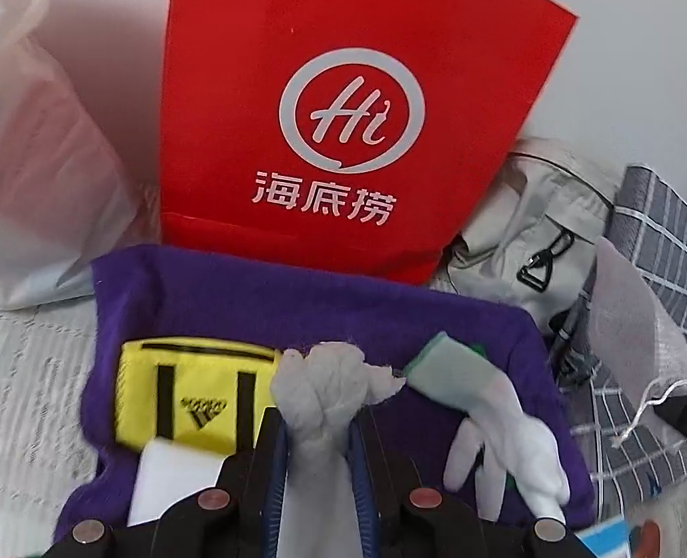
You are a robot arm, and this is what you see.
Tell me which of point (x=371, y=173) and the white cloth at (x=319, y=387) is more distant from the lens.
I'd go with point (x=371, y=173).
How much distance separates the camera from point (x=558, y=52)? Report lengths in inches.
It's about 7.9 in away.
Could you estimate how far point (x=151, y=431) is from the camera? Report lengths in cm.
About 19.5 cm from the camera.
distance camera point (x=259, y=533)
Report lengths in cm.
Roughly 6.4 cm from the viewpoint.
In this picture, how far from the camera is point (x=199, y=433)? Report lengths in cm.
21.2 cm.
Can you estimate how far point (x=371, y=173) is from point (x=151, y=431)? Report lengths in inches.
I'd say 8.1 in.
